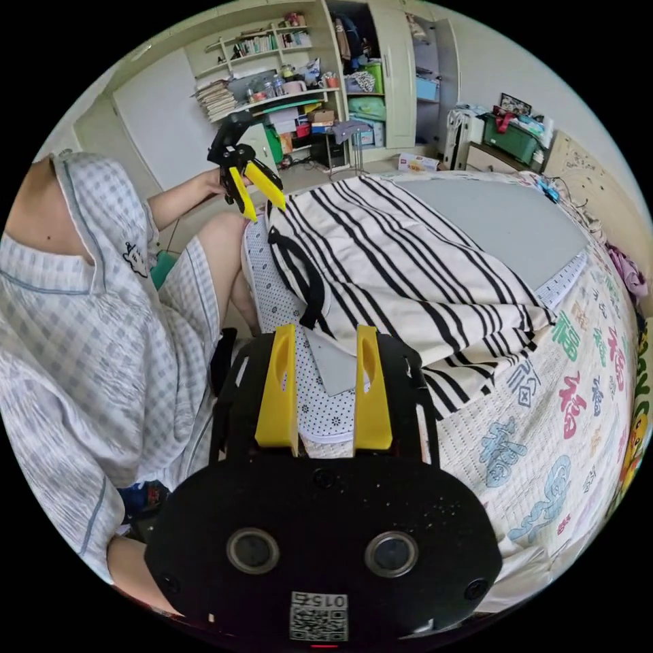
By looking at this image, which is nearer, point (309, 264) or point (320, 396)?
point (320, 396)

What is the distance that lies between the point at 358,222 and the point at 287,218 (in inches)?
7.78

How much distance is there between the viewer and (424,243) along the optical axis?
0.376m

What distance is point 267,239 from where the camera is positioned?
17.80 inches

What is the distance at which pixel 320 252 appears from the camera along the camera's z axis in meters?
0.396

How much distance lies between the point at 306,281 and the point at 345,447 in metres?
0.296

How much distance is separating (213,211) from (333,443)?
9.869ft

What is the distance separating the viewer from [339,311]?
32.5 cm

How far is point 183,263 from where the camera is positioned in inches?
17.38

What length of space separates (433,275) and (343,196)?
378 millimetres

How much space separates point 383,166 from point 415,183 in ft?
7.364

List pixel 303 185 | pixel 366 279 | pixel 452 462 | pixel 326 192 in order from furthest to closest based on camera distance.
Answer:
pixel 303 185, pixel 326 192, pixel 366 279, pixel 452 462

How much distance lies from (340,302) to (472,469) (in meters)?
0.359

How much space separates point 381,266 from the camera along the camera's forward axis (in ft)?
1.179

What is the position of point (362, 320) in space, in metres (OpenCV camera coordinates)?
(0.063, -0.015, 0.311)

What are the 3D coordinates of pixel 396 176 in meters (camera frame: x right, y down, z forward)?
(0.275, -0.583, 0.560)

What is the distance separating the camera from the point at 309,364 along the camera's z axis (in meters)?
0.295

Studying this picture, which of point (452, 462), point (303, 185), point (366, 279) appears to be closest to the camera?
point (452, 462)

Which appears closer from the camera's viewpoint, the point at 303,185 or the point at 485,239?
the point at 485,239

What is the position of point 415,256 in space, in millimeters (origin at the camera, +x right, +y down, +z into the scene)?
(192, -156, 363)

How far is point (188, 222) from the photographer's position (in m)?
2.142

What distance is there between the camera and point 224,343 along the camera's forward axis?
25.62 inches

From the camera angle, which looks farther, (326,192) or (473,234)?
(326,192)
